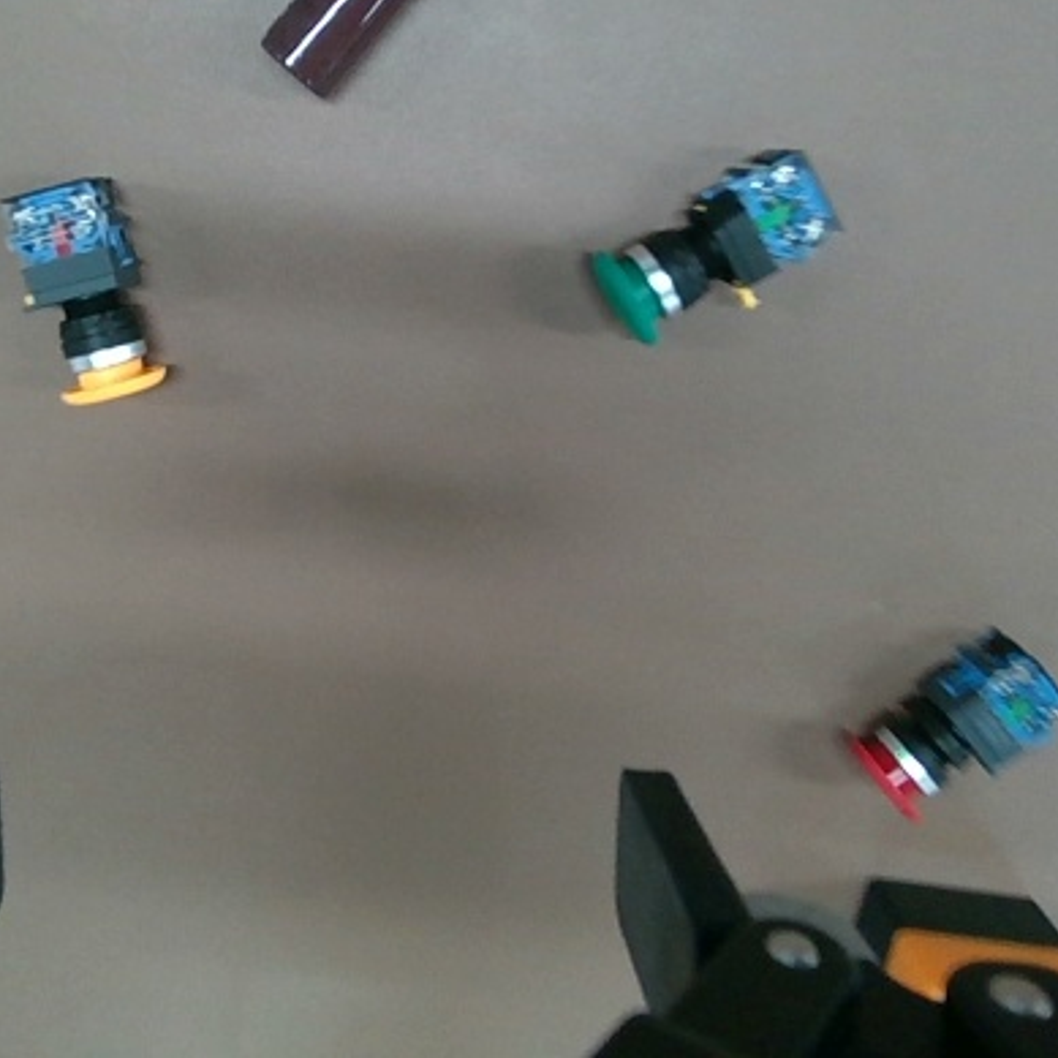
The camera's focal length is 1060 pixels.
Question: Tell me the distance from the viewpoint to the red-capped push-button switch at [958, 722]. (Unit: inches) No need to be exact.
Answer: Somewhere near 16 in.

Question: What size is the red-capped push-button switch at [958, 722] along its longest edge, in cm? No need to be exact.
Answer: Probably 8 cm.

